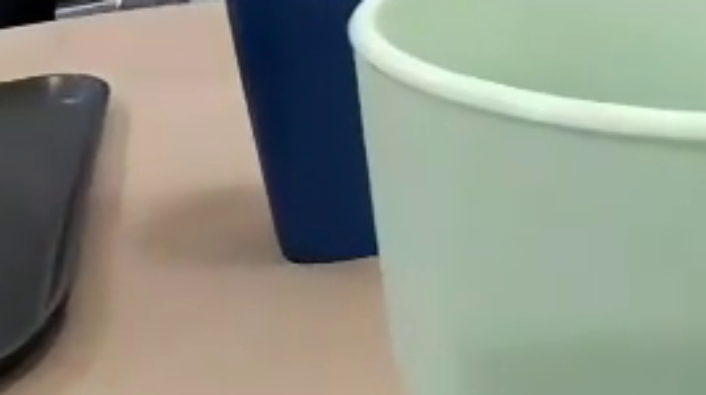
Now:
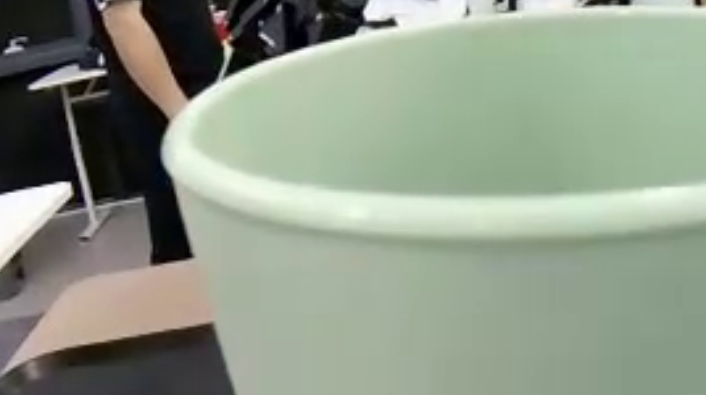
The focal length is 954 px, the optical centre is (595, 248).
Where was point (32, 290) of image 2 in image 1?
out of view
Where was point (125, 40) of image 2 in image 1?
out of view
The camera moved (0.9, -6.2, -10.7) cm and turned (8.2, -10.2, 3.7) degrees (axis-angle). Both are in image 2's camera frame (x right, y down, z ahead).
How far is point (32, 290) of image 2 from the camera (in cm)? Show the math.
In image 1: out of view, so can't triangulate
Depth by eye ≈ 364.2 cm
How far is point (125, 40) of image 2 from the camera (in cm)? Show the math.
In image 1: out of view, so can't triangulate
Depth by eye ≈ 189.1 cm
